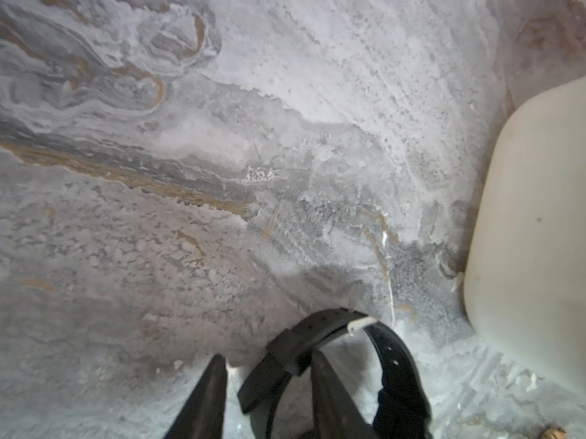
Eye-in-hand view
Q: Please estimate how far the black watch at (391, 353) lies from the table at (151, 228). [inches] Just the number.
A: 4.5
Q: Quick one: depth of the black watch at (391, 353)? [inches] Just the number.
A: 4.6
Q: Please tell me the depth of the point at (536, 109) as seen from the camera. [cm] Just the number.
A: 13.8
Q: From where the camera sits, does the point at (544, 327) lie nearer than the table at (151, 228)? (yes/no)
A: No.
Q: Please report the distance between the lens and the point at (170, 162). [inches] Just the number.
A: 3.4
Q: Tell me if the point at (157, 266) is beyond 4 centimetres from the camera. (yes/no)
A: Yes.
